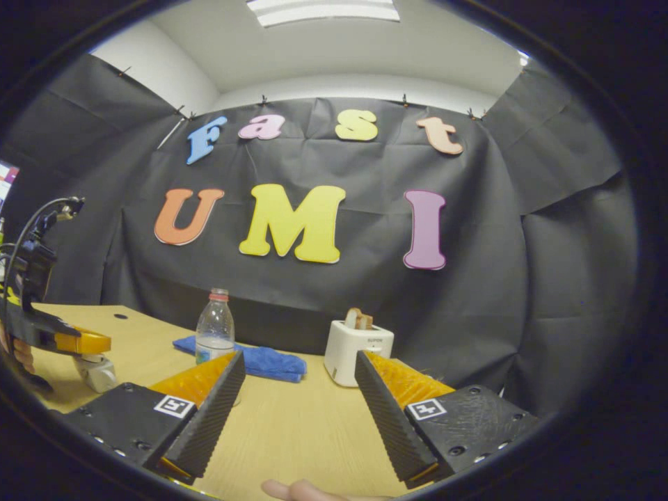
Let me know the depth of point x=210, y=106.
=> Around 1323 millimeters.
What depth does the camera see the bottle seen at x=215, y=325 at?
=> Close to 290 millimeters.
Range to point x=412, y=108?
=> It's 906 millimeters away.
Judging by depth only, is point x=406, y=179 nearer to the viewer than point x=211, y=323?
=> nope
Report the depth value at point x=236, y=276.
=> It's roughly 741 millimeters from the lens.
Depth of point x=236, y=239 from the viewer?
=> 787 millimeters, roughly.
